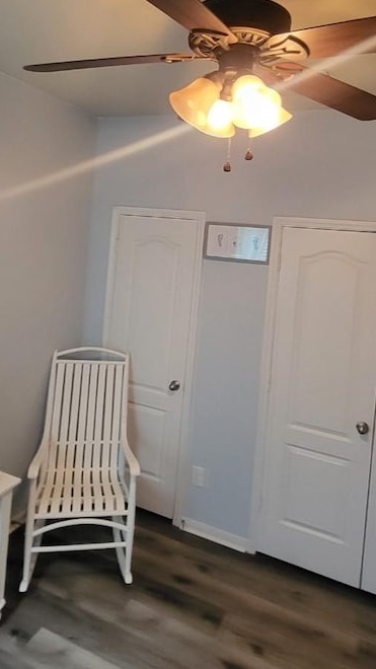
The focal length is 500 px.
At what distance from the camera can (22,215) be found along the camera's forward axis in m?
2.73

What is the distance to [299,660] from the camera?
2.52 m

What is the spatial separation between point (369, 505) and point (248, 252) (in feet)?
4.81

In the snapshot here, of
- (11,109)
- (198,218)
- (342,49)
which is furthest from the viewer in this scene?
(198,218)

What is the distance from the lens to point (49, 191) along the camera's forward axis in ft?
9.43

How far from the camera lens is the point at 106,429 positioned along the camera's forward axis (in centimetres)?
318

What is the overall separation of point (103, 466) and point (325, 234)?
6.12 feet

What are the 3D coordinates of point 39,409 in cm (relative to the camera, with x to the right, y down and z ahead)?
(-90, 42, 317)

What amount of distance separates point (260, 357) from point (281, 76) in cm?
185

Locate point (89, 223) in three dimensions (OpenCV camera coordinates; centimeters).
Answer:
(-66, -75, 329)

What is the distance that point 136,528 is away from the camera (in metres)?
3.33

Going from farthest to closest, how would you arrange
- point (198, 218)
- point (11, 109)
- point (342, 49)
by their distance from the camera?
point (198, 218), point (11, 109), point (342, 49)

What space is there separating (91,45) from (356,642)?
2927 millimetres

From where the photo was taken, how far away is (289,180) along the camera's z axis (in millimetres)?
2695

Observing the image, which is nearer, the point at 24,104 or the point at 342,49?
the point at 342,49

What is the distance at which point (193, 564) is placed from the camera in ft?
10.00

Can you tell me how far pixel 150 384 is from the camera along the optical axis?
3279 millimetres

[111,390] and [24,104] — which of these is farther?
[111,390]

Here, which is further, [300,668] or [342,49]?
[300,668]

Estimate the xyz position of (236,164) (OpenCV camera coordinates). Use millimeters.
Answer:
(289, -1014, 2850)

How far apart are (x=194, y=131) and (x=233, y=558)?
2472 mm

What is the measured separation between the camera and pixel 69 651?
241 cm

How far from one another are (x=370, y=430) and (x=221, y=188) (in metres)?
1.54
